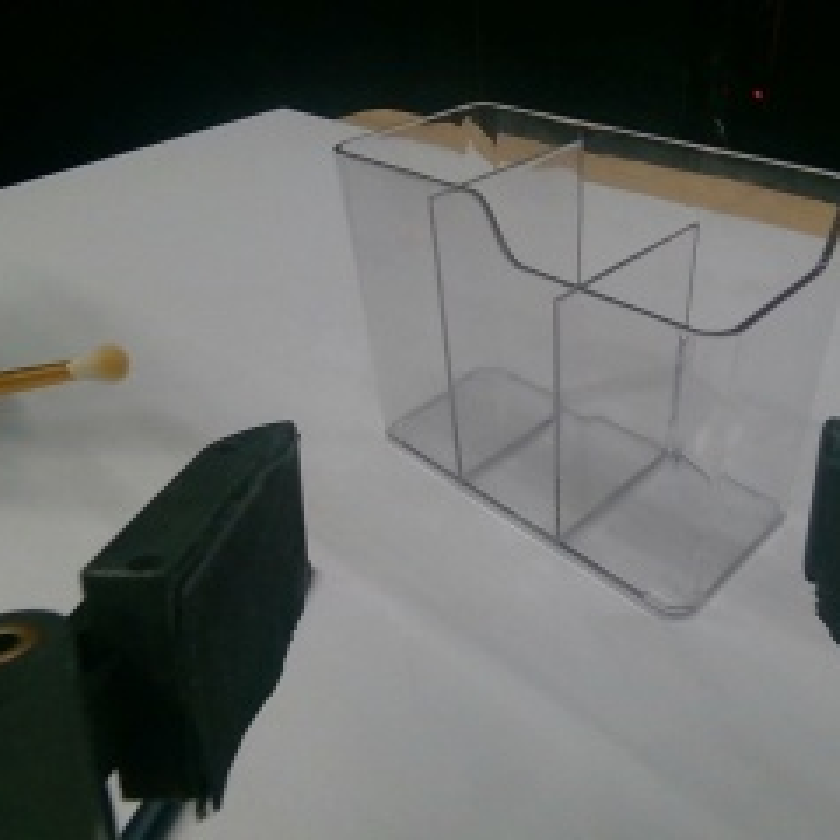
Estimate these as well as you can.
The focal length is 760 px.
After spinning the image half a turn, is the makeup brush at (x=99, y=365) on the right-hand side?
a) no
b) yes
b
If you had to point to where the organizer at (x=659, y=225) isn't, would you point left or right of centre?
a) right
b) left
b
